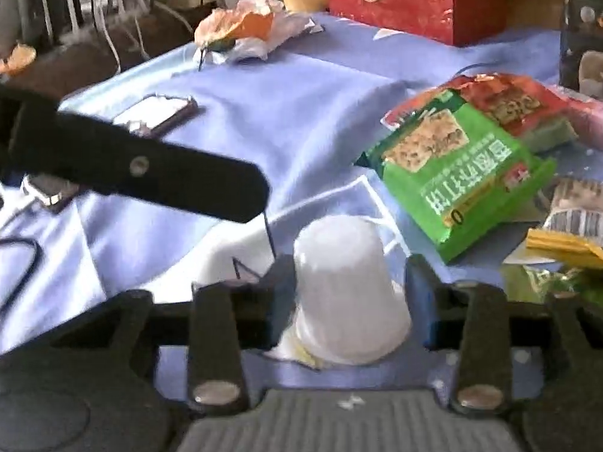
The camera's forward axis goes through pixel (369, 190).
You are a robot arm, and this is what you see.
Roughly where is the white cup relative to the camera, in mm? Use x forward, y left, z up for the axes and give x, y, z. (133, -1, -48)
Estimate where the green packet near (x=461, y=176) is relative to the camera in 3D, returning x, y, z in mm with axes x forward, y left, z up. (195, -50, -6)
